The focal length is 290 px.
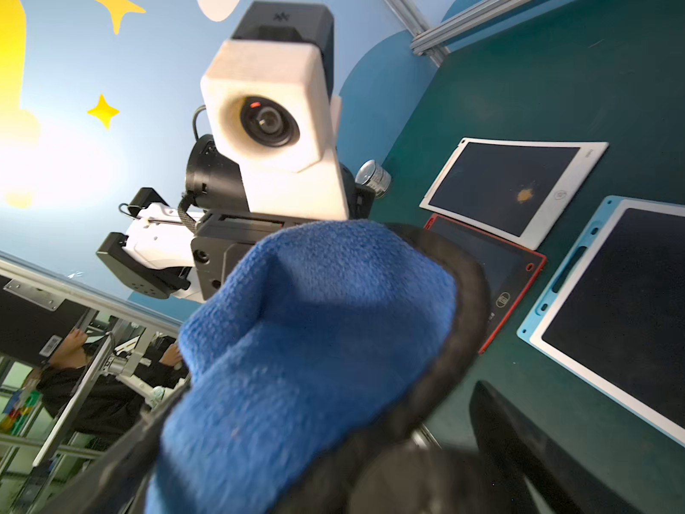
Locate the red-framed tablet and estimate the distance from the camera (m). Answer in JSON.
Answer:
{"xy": [507, 267], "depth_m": 0.415}

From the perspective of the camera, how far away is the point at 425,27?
760mm

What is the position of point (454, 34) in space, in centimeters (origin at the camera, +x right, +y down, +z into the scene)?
(26.7, -49.8, 68.6)

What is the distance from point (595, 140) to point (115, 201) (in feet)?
3.003

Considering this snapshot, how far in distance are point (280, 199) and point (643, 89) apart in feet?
1.674

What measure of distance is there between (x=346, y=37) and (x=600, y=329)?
766 mm

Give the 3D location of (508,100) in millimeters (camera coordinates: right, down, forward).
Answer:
(314, -280, 556)

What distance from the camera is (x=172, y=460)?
0.227 ft

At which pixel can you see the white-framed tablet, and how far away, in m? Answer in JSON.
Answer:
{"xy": [507, 182], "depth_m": 0.475}

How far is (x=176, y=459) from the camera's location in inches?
2.71

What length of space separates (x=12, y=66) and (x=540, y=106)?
99.6 cm

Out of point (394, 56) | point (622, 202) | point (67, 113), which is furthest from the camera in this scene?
point (394, 56)

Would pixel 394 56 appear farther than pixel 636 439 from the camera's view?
Yes

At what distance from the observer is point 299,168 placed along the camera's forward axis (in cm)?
11.7

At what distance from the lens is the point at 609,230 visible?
0.343 m

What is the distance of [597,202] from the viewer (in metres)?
0.366

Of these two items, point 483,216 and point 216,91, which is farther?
point 483,216

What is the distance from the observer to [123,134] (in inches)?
24.21

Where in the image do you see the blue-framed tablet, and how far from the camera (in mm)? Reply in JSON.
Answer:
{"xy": [649, 311], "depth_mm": 292}

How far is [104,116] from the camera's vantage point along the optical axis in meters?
0.593
